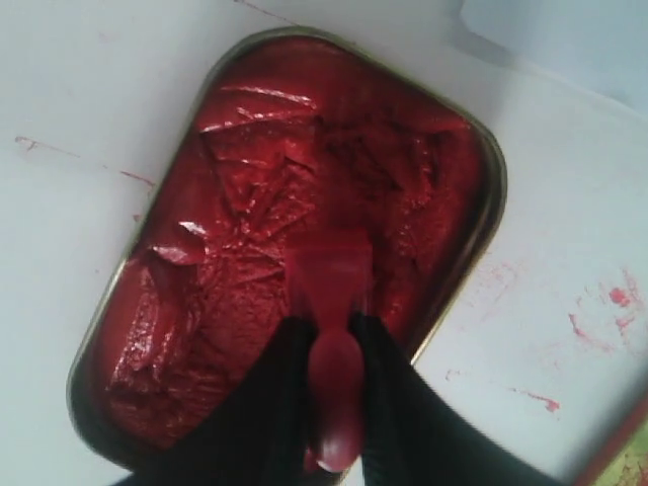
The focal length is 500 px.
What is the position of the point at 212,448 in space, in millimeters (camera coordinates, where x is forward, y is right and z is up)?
(67, -15, -30)

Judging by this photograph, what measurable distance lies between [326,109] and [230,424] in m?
0.086

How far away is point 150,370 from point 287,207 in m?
0.064

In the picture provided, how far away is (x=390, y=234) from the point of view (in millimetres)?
142

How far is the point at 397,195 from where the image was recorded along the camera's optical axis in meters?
0.140

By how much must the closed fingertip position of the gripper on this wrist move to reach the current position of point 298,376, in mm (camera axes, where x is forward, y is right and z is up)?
(-29, -6, 4)

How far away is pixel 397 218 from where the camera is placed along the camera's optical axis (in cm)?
14.1

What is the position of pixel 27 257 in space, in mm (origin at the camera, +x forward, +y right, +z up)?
(155, -91, -11)

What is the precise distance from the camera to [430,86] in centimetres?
14.2

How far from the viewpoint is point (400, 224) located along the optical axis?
14.1 centimetres

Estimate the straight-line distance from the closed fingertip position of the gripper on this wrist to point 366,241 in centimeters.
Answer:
2.9

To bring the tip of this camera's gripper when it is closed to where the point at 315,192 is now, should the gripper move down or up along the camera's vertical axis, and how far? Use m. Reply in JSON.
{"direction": "up", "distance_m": 0.040}

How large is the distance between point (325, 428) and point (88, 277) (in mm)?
98

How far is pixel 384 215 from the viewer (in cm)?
14.1

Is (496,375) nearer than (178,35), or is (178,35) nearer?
(178,35)

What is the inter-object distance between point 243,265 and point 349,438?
0.228ft

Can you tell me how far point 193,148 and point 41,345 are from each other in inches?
3.43

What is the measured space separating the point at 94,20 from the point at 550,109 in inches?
5.12

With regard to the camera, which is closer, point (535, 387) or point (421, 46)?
point (421, 46)

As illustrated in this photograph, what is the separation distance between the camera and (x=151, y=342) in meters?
0.147

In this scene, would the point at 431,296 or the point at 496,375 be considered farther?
the point at 496,375

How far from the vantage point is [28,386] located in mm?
166

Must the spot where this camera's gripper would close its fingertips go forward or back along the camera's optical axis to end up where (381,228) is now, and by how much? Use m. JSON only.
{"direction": "forward", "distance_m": 0.022}

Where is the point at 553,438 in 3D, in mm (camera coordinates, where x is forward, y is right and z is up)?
(172, 79, -75)

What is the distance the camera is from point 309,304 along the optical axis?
0.368 feet
